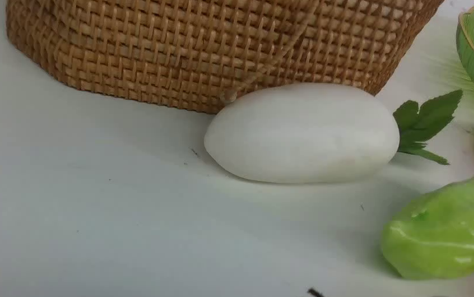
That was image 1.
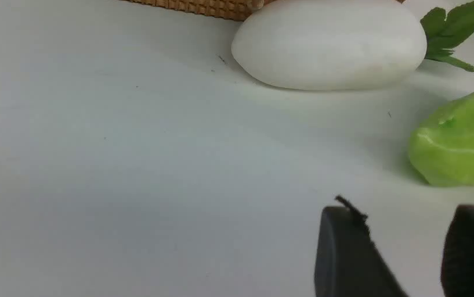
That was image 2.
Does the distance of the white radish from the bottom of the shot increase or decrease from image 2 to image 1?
Decrease.
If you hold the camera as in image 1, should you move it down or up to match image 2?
Down.
